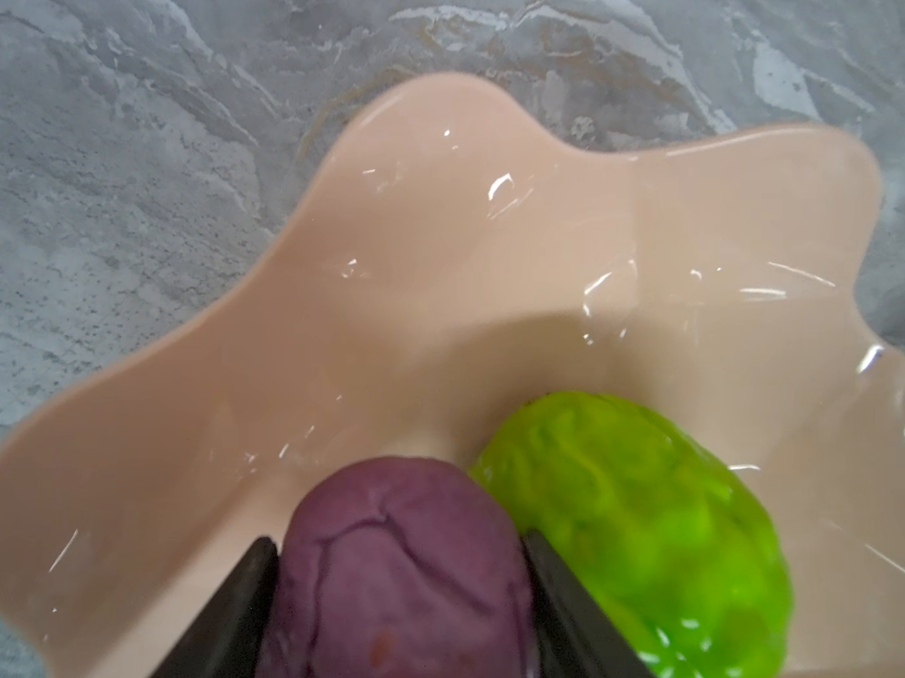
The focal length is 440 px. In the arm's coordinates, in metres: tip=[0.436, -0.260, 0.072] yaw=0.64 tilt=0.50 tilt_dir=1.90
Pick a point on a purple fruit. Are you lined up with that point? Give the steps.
Purple fruit: at (393, 615)
Going straight down, the gripper lands at: (392, 561)
Gap right in the picture ≈ -0.004 m
Gap up in the picture ≈ 0.006 m (measured in the arm's xy plane; from this camera angle, the point appears below the landing spot)
Picture right, in the arm's axes = (cos(yaw), sin(yaw)) = (cos(0.64), sin(0.64)) = (0.802, 0.597)
Picture up, in the arm's axes = (-sin(yaw), cos(yaw)) = (-0.597, 0.802)
Move = gap right × picture right + gap up × picture up = -0.004 × (0.802, 0.597) + 0.006 × (-0.597, 0.802) = (-0.007, 0.002) m
Goal = tip + move = (0.436, -0.260) + (-0.007, 0.002) = (0.429, -0.258) m
Distance to move = √((-0.007)² + 0.002²) = 0.007 m
Lined up (within 0.02 m)? 0.007 < 0.02, so yes
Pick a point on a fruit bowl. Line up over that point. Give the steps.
Fruit bowl: at (190, 412)
Going straight down, the gripper lands at: (392, 561)
Gap right in the picture ≈ -0.043 m
Gap up in the picture ≈ 0.029 m
Picture right, in the arm's axes = (cos(yaw), sin(yaw)) = (cos(0.64), sin(0.64)) = (0.802, 0.597)
Picture up, in the arm's axes = (-sin(yaw), cos(yaw)) = (-0.597, 0.802)
Move = gap right × picture right + gap up × picture up = -0.043 × (0.802, 0.597) + 0.029 × (-0.597, 0.802) = (-0.052, -0.002) m
Goal = tip + move = (0.436, -0.260) + (-0.052, -0.002) = (0.384, -0.262) m
Distance to move = √((-0.052)² + (-0.002)²) = 0.052 m
Lined up to begin with (within 0.02 m)? 0.052 ≥ 0.02, so no
